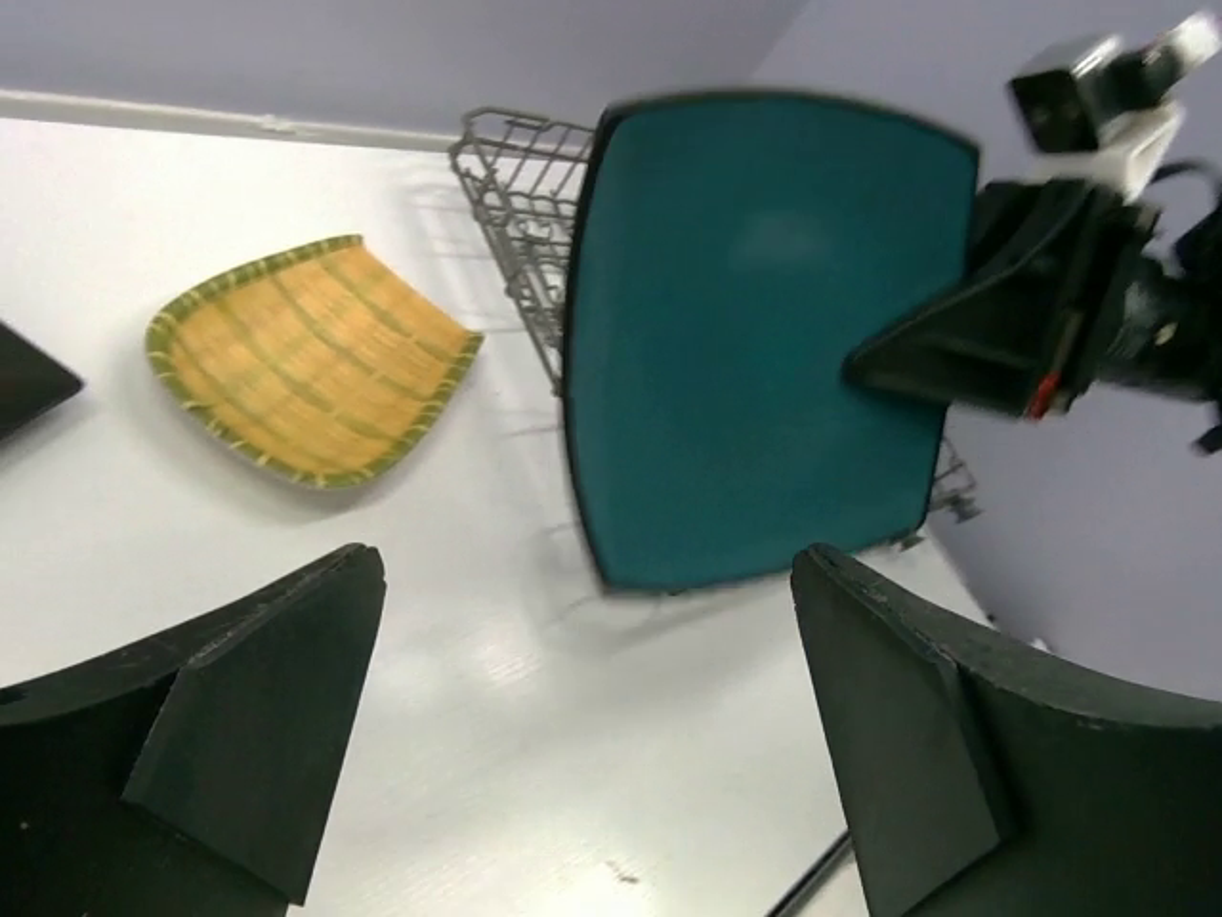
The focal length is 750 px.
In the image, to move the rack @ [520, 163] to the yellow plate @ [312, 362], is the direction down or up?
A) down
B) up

A)

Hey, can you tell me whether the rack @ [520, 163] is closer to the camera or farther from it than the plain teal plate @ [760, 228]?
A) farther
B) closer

A)

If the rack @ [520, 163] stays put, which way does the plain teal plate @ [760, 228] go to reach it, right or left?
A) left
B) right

A)

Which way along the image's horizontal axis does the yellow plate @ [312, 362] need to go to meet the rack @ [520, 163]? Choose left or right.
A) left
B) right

B)

